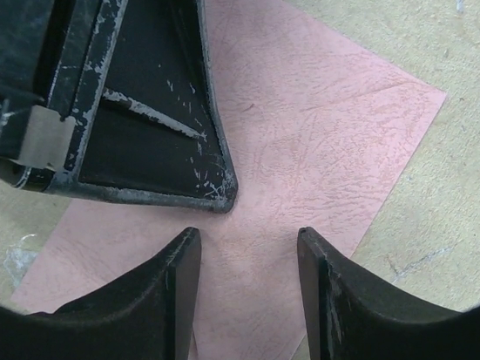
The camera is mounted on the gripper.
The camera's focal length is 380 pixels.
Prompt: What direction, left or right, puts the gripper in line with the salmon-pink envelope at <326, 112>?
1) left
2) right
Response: 2) right

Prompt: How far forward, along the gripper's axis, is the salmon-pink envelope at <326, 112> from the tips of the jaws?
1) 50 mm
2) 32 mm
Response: 1) 50 mm

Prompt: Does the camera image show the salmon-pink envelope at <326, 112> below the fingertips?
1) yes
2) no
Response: 2) no

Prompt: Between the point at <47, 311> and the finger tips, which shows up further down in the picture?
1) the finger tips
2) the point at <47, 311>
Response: 2) the point at <47, 311>

